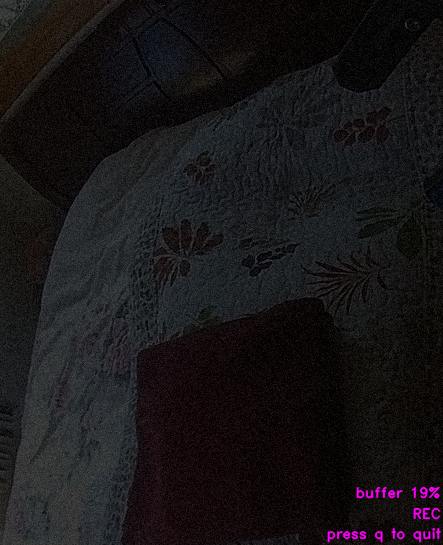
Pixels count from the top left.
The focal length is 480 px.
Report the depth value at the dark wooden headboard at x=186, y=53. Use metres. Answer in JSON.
{"answer_m": 1.30}

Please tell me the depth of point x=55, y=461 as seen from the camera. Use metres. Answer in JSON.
{"answer_m": 1.22}

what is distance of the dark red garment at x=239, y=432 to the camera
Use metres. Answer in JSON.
{"answer_m": 0.44}

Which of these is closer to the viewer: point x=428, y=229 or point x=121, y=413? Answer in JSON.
{"answer": "point x=428, y=229"}

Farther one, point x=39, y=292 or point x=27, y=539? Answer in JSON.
{"answer": "point x=39, y=292"}

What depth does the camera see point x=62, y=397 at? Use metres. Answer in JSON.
{"answer_m": 1.30}

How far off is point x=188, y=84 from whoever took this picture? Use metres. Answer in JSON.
{"answer_m": 1.38}

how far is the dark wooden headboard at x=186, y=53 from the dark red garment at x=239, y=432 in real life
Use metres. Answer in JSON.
{"answer_m": 1.19}

